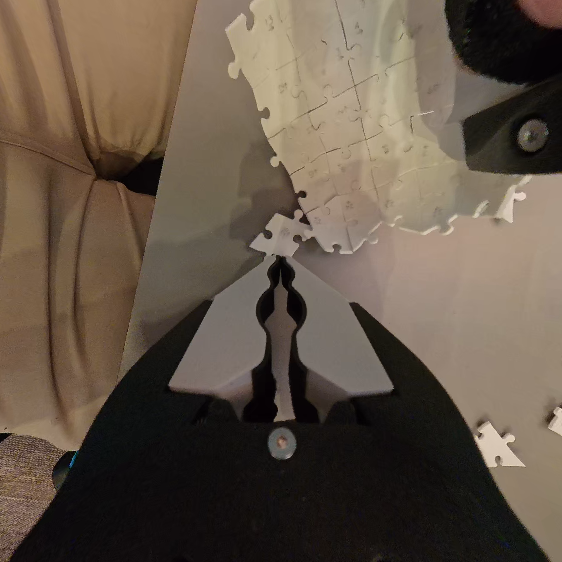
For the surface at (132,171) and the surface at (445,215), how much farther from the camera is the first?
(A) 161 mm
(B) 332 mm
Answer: (A)
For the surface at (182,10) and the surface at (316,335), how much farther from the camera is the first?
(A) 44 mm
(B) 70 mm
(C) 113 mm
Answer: (C)
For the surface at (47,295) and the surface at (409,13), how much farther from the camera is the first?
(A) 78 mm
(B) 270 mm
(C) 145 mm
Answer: (A)
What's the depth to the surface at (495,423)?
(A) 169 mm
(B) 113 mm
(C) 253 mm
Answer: (A)
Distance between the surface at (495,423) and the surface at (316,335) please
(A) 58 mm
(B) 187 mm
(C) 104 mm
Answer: (B)
